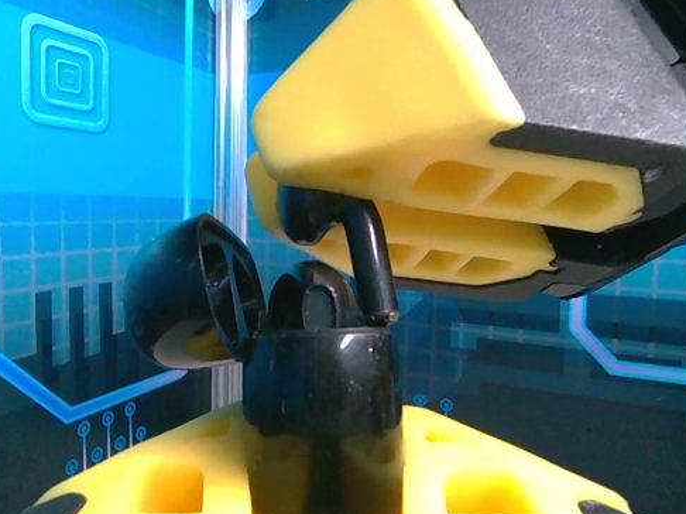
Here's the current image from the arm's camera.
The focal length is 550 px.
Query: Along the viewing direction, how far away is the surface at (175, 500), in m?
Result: 0.071 metres
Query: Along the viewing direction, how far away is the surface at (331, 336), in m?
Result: 0.064 metres
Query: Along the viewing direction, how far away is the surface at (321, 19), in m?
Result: 0.778 metres
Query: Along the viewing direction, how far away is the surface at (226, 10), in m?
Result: 0.807 metres
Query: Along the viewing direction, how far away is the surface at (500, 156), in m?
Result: 0.077 metres
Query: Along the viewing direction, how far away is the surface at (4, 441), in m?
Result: 0.553 metres
